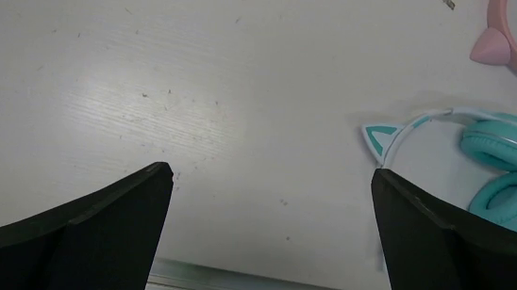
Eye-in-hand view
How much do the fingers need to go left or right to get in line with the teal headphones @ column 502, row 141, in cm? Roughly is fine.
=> Something like 25 cm right.
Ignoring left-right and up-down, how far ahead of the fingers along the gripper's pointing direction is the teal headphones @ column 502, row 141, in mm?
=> 171 mm more.
